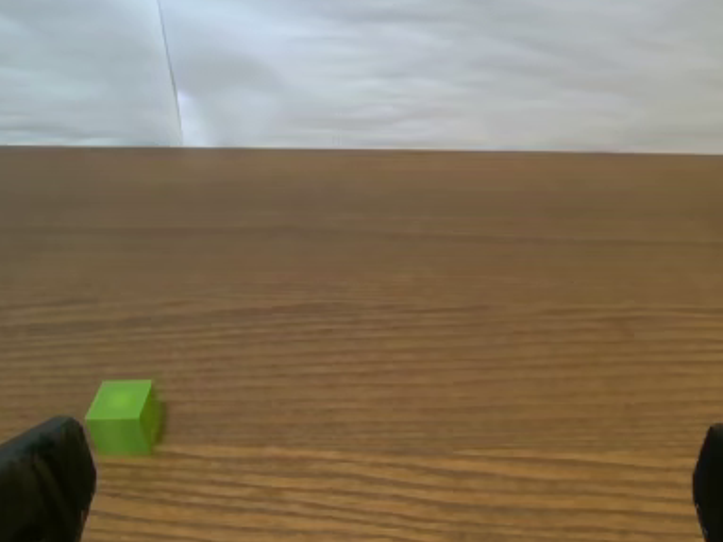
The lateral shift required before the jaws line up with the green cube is 13.8 centimeters to the left.
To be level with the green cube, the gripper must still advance 13.1 centimeters.
